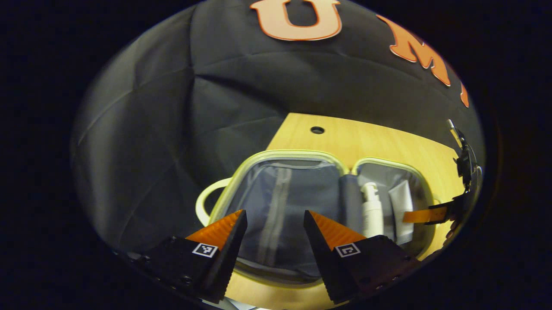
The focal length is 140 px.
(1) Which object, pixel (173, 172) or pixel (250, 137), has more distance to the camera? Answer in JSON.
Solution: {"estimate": "pixel (250, 137)"}
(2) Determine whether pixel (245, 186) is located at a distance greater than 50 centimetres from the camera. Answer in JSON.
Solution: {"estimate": false}
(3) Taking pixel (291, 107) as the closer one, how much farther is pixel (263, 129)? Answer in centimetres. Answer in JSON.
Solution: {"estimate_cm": 11.9}
